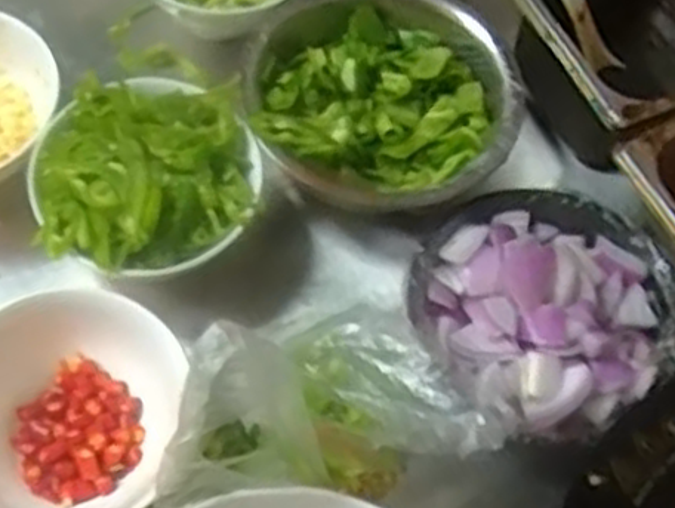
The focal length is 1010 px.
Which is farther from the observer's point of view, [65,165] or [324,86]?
[324,86]

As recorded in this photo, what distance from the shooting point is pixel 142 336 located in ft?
1.97

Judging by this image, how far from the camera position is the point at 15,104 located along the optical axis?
0.69 metres

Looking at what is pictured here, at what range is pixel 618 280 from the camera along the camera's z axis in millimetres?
659

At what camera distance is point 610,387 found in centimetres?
62.2

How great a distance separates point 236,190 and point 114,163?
0.251 ft

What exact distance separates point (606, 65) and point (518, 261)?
193mm

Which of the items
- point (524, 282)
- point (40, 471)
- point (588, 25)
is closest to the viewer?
point (40, 471)

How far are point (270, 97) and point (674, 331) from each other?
29.2 cm

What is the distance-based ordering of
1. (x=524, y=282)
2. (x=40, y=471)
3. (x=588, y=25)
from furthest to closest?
1. (x=588, y=25)
2. (x=524, y=282)
3. (x=40, y=471)

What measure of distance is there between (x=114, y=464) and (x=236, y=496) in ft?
0.29

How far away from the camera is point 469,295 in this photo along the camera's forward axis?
651 mm

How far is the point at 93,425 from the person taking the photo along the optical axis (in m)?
0.60

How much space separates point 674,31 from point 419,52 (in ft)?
0.69

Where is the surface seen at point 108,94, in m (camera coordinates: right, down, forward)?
(-0.147, -0.103, 0.637)

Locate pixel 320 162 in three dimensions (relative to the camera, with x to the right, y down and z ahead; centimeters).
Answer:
(-1.1, -5.9, 64.9)

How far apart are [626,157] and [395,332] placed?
0.18 meters

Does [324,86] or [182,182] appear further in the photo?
[324,86]

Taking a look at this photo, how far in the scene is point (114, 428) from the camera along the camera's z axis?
23.54 inches

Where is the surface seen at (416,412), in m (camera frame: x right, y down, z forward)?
(0.041, 0.083, 0.538)

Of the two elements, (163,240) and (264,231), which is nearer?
(163,240)

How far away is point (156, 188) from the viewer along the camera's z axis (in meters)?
0.60

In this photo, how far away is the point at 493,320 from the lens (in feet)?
2.11
